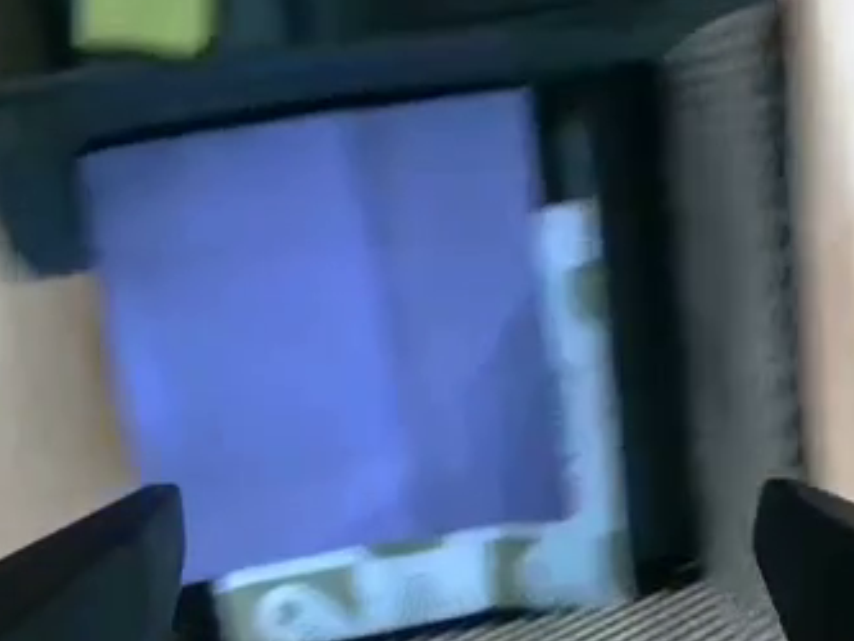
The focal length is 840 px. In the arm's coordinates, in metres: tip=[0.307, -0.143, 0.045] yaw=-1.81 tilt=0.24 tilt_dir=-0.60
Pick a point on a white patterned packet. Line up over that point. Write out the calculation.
White patterned packet: at (414, 585)
Going straight down, the gripper lands at: (439, 444)
Error right in the image ≈ -0.004 m
Error up in the image ≈ -0.032 m
Image right, in the arm's axes = (cos(yaw), sin(yaw)) = (cos(-1.81), sin(-1.81)) = (-0.237, -0.972)
Image up, in the arm's axes = (-sin(yaw), cos(yaw)) = (0.972, -0.237)
Move = error right · image right + error up · image up = -0.004 · (-0.237, -0.972) + (-0.032) · (0.972, -0.237) = (-0.030, 0.011) m
Target = tip + move = (0.307, -0.143) + (-0.030, 0.011) = (0.277, -0.132) m
Distance to move = √((-0.030)² + 0.011²) = 0.032 m
Lined up before moving (within 0.02 m)? 0.032 ≥ 0.02, so no
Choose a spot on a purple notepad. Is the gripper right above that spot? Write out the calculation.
Purple notepad: at (324, 321)
Going straight down, the gripper lands at: (439, 444)
Error right in the image ≈ -0.021 m
Error up in the image ≈ 0.023 m
Image right, in the arm's axes = (cos(yaw), sin(yaw)) = (cos(-1.81), sin(-1.81)) = (-0.237, -0.972)
Image up, in the arm's axes = (-sin(yaw), cos(yaw)) = (0.972, -0.237)
Move = error right · image right + error up · image up = -0.021 · (-0.237, -0.972) + 0.023 · (0.972, -0.237) = (0.027, 0.015) m
Target = tip + move = (0.307, -0.143) + (0.027, 0.015) = (0.334, -0.128) m
Distance to move = √(0.027² + 0.015²) = 0.031 m
Lined up (within 0.02 m)? 0.031 ≥ 0.02, so no
